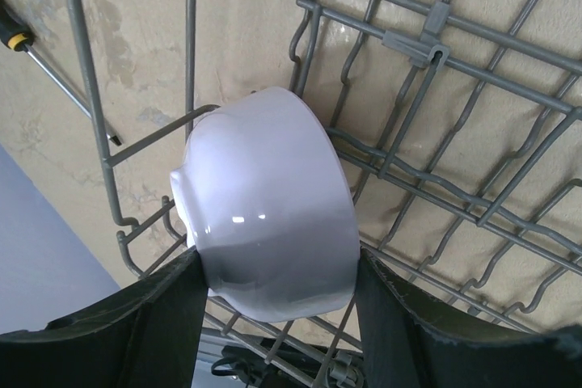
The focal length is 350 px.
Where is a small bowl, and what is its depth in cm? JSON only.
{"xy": [261, 193], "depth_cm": 12.1}
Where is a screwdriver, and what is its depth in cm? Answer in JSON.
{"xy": [16, 30], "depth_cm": 26.2}
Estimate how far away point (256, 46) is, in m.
0.193
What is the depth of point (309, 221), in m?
0.123
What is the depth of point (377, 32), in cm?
15.8
